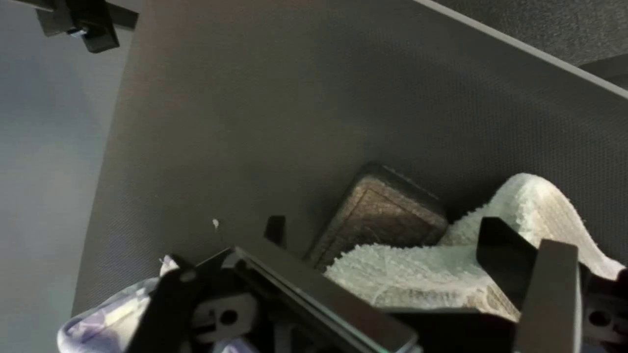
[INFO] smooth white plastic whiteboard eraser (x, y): not found
